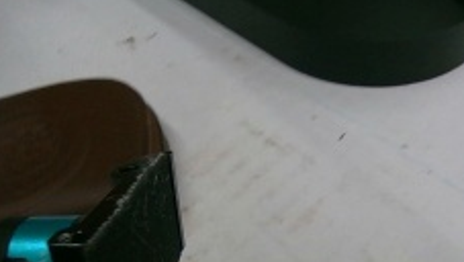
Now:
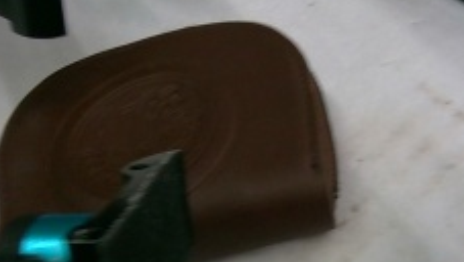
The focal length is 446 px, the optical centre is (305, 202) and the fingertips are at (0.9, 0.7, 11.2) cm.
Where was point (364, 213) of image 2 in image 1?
[192, 213]
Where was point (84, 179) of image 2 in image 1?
out of view
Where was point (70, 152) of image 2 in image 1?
out of view
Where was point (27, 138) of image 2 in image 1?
out of view
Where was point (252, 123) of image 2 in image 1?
[100, 149]
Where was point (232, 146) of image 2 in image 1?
[82, 165]
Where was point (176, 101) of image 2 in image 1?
[45, 135]
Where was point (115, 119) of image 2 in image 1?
out of view
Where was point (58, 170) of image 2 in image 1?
out of view
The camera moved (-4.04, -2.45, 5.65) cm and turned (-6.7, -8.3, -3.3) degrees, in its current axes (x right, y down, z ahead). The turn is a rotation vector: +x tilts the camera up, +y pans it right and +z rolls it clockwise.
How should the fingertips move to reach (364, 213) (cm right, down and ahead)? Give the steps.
In image 1: (192, 213)
Lens distortion: small
Corrected for the turn = (192, 213) rotated by (6.7, 8.3, 3.3) degrees = (259, 156)
Parallax in x = 259 - 364 = -105 px
Pixels from centre = 259 - 305 = -46 px
Depth = (focal length * move right - pixels from centre * move ahead) / parallax = (446 * (-4.04) - (-46) * 5.65) / (-105) = (-1801.84 - (-259.9)) / (-105) = -1541.94 / (-105) = 14.7 cm
Right of the camera = (x - centre x) * depth / focal length = (364 - 305) * 14.7 / 446 = 1.9 cm
Down from the camera = (y - centre y) * depth / focal length = (213 - 202) * 14.7 / 446 = 0.4 cm
Offset = (right, down, depth) - fingertips = (1.9, 0.4, 14.7) - (0.9, 0.7, 11.2) = (1.0, -0.3, 3.5) cm
If I closed now, would that point be between the fingertips? no
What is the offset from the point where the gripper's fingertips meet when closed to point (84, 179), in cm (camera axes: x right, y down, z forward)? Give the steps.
In image 1: out of view, so can't triangulate
Depth by eye: about 13.3 cm
Right of the camera = (x - centre x) * depth / focal length = (84 - 305) * 13.3 / 446 = -6.6 cm
Down from the camera = (y - centre y) * depth / focal length = (179 - 202) * 13.3 / 446 = -0.7 cm
Offset = (right, down, depth) - fingertips = (-6.6, -0.7, 13.3) - (0.9, 0.7, 11.2) = (-7.5, -1.4, 2.1) cm
If I closed now, would that point be between the fingertips? no
